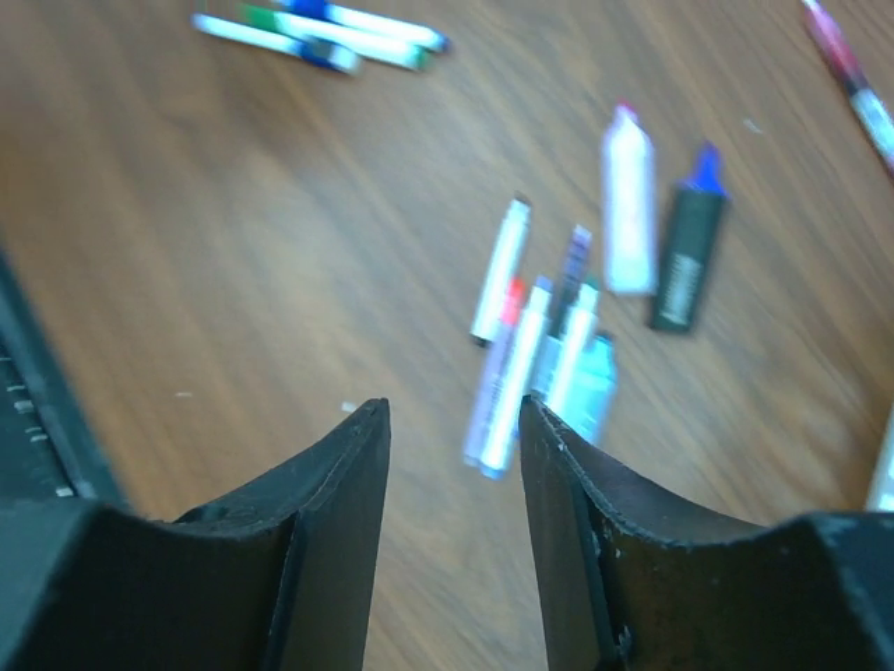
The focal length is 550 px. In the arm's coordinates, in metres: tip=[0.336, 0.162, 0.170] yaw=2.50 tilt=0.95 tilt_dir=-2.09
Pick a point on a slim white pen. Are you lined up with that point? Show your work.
Slim white pen: at (497, 448)
Going straight down, the gripper lands at: (504, 394)
Offset right in the image ≈ -0.004 m
Offset up in the image ≈ -0.028 m
Image right, in the arm's axes = (cos(yaw), sin(yaw)) = (cos(2.50), sin(2.50)) = (-0.801, 0.598)
Image up, in the arm's axes = (-sin(yaw), cos(yaw)) = (-0.598, -0.801)
Move = offset right * image right + offset up * image up = -0.004 * (-0.801, 0.598) + (-0.028) * (-0.598, -0.801) = (0.020, 0.020) m
Target = tip + move = (0.336, 0.162) + (0.020, 0.020) = (0.356, 0.182) m
Distance to move = sqrt(0.020^2 + 0.020^2) = 0.028 m
Lined up (within 0.02 m)? 0.028 >= 0.02, so no
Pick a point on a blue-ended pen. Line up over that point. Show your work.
Blue-ended pen: at (414, 34)
Going straight down, the gripper lands at: (504, 394)
Offset right in the image ≈ -0.052 m
Offset up in the image ≈ 0.208 m
Image right, in the arm's axes = (cos(yaw), sin(yaw)) = (cos(2.50), sin(2.50)) = (-0.801, 0.598)
Image up, in the arm's axes = (-sin(yaw), cos(yaw)) = (-0.598, -0.801)
Move = offset right * image right + offset up * image up = -0.052 * (-0.801, 0.598) + 0.208 * (-0.598, -0.801) = (-0.083, -0.198) m
Target = tip + move = (0.336, 0.162) + (-0.083, -0.198) = (0.253, -0.036) m
Distance to move = sqrt((-0.083)^2 + (-0.198)^2) = 0.215 m
Lined up before moving (within 0.02 m)? 0.215 >= 0.02, so no
